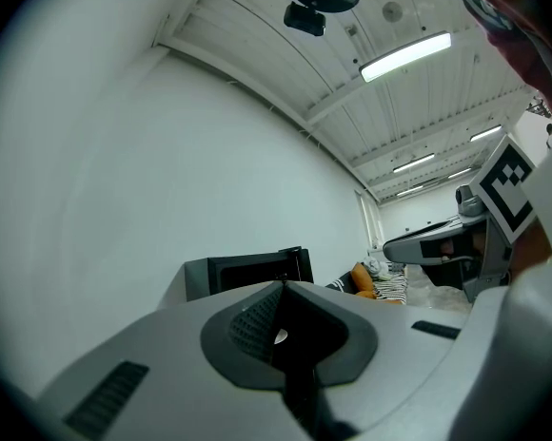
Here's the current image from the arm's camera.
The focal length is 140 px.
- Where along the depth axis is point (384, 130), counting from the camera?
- 83.2 in.
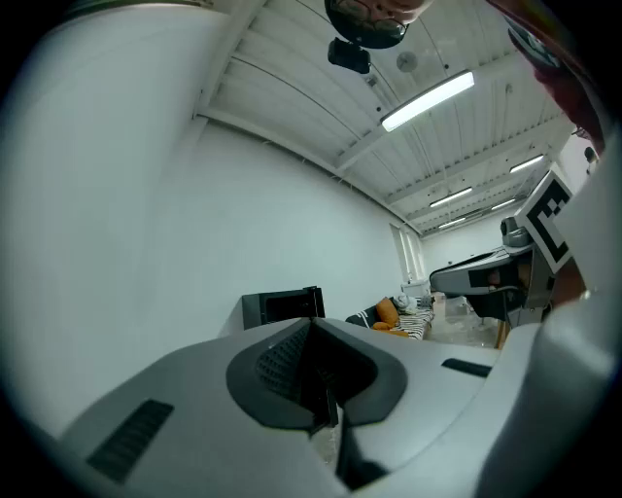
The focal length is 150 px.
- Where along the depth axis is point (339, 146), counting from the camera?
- 81.4 in.
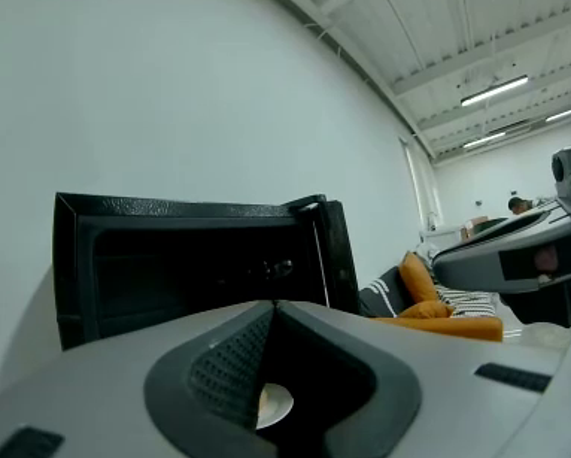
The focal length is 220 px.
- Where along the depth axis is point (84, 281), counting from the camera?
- 7.3 in.
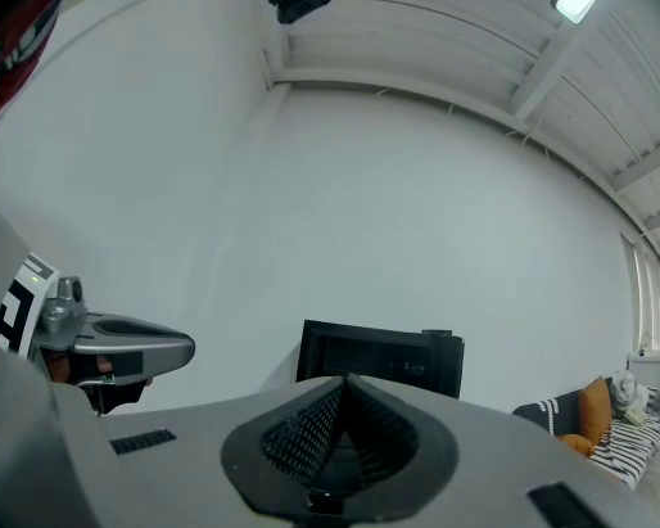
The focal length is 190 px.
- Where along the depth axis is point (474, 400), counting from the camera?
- 28.9 in.
